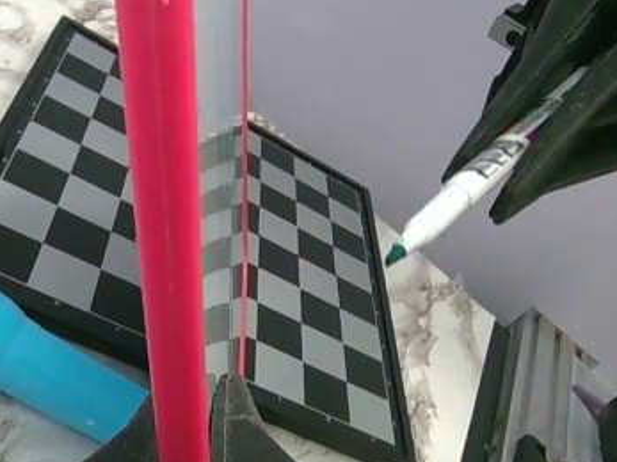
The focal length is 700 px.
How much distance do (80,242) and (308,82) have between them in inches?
15.67

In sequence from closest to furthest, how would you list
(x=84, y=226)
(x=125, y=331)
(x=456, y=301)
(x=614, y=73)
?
(x=614, y=73)
(x=125, y=331)
(x=84, y=226)
(x=456, y=301)

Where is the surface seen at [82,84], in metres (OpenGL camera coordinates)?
(-0.171, 0.110, -0.523)

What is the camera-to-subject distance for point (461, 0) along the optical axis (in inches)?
26.36

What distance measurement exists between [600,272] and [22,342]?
58.7cm

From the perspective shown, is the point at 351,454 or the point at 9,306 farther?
the point at 351,454

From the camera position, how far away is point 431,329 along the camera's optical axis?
62.3cm

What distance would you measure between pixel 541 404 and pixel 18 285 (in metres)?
0.472

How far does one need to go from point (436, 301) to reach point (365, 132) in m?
0.193

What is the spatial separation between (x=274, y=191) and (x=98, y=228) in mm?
195

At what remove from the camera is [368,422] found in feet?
1.466

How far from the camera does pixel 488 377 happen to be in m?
0.625

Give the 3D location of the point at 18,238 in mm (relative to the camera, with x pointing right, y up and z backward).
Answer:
(-161, -4, -374)

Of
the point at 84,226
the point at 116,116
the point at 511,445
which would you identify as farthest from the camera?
the point at 511,445

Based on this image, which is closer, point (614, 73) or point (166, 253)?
point (166, 253)

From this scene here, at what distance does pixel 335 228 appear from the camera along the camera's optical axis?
0.603m

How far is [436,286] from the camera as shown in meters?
0.686

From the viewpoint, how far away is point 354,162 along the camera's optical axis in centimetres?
75.7

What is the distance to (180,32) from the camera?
0.203 feet

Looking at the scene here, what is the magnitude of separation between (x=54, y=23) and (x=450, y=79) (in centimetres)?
36.7

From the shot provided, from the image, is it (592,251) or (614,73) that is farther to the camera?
(592,251)

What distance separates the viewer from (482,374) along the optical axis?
2.051 ft

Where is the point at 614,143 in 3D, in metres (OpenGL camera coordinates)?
(0.102, 0.029, -0.251)
